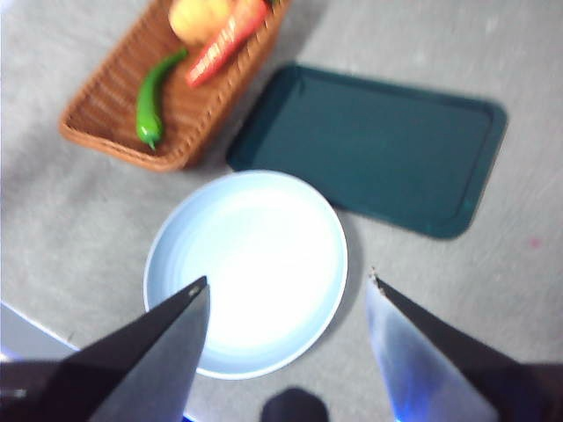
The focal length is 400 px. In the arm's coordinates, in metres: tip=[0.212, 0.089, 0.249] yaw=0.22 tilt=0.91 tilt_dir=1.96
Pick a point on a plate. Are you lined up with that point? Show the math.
Plate: pixel (247, 269)
Going straight down, the gripper lands at: (346, 389)
Error right in the picture: about -0.090 m
Error up in the picture: about 0.107 m
Picture right, in the arm's axes = (cos(yaw), sin(yaw)) = (cos(0.22), sin(0.22)) = (0.976, 0.218)
Picture up, in the arm's axes = (-sin(yaw), cos(yaw)) = (-0.218, 0.976)
Move = error right * picture right + error up * picture up = -0.090 * (0.976, 0.218) + 0.107 * (-0.218, 0.976) = (-0.111, 0.085) m
Target = tip + move = (0.212, 0.089) + (-0.111, 0.085) = (0.101, 0.174) m
Length of the move = sqrt((-0.111)^2 + 0.085^2) = 0.140 m
Lined up (within 0.02 m)? 0.140 >= 0.02, so no
